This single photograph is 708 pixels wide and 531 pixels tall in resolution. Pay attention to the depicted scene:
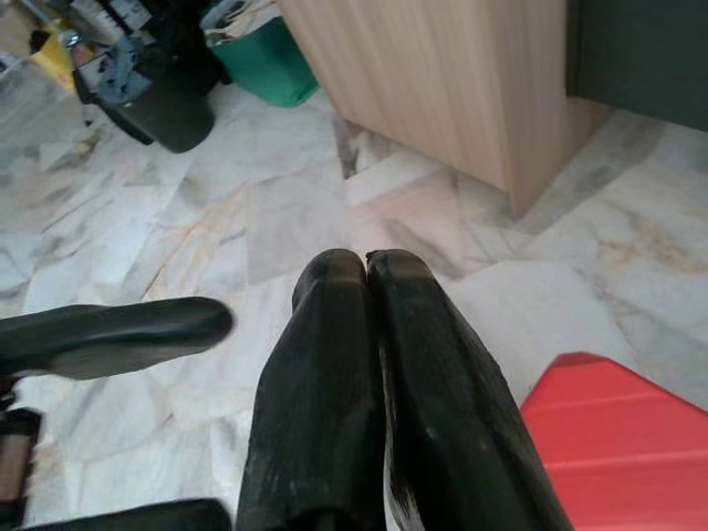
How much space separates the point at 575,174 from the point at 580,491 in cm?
78.8

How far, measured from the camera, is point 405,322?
0.068 metres

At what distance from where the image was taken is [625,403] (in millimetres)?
382

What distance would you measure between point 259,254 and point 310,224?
0.170 metres

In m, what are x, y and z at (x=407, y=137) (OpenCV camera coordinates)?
(0.124, -0.295, 1.061)

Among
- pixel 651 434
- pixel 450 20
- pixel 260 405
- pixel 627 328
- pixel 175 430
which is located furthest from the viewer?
pixel 175 430

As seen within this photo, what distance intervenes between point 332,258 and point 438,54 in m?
0.742

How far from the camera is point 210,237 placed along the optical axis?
54.14 inches

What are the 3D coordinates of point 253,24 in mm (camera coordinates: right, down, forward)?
(-319, -744, 1392)

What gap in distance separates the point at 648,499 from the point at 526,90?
0.627m

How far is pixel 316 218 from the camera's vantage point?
1.232 metres

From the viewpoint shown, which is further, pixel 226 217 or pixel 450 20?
pixel 226 217

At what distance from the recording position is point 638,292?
2.723 ft

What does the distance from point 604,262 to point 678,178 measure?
233 millimetres

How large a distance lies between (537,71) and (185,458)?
1.097 m

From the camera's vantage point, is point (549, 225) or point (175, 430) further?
point (175, 430)

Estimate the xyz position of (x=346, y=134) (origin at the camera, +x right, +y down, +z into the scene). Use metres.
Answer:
(-0.026, -0.383, 1.341)

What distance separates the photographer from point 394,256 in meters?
0.091

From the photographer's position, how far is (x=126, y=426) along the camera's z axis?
1167mm

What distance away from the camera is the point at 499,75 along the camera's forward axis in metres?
0.685

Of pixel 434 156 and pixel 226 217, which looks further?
pixel 226 217

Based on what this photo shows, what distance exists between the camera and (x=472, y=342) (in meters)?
0.066

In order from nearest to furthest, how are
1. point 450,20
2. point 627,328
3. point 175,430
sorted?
point 450,20
point 627,328
point 175,430
